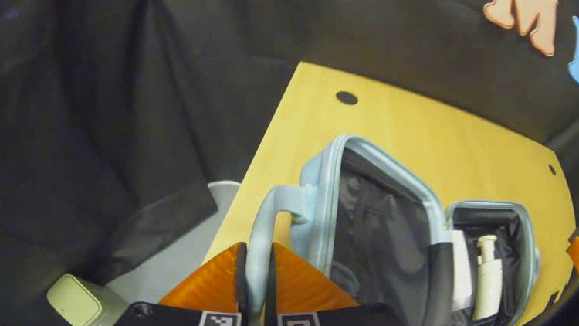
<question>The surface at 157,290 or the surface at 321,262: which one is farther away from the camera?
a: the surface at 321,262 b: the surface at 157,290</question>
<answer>b: the surface at 157,290</answer>
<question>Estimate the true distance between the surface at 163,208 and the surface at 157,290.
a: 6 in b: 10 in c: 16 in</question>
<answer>c: 16 in</answer>
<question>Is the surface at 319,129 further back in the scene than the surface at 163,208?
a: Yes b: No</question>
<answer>b: No</answer>
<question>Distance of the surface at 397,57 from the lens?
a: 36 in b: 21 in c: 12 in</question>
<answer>b: 21 in</answer>
